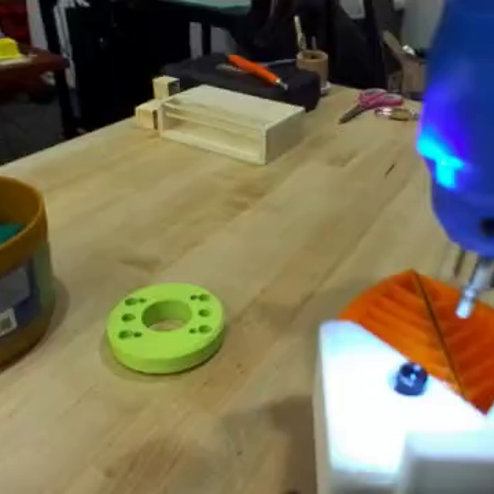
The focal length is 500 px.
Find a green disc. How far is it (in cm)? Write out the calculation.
Location: (165, 331)
Endpoints: (107, 328), (222, 328)
Size in pixels = 222 - 107 = 115 px
Actual size ~ 8.5 cm
Distance = focal length * actual size / size in pixels = 500 * 8.5 / 115 = 37.0 cm
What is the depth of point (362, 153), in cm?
73.4
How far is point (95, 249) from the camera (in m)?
0.489
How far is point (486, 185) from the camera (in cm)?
9.7
